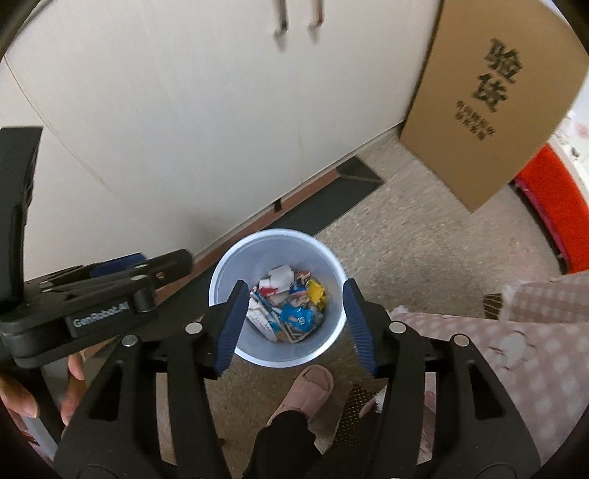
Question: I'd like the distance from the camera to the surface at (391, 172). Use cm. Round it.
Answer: Roughly 77 centimetres from the viewpoint.

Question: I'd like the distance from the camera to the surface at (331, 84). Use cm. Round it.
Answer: Roughly 41 centimetres from the viewpoint.

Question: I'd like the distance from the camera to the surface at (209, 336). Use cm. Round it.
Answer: Roughly 7 centimetres from the viewpoint.

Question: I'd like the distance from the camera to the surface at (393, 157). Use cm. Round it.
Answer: Roughly 80 centimetres from the viewpoint.

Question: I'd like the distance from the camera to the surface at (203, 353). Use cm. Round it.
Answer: Roughly 7 centimetres from the viewpoint.

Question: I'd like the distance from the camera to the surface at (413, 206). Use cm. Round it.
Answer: Roughly 71 centimetres from the viewpoint.

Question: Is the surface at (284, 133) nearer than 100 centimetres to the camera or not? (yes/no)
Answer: yes

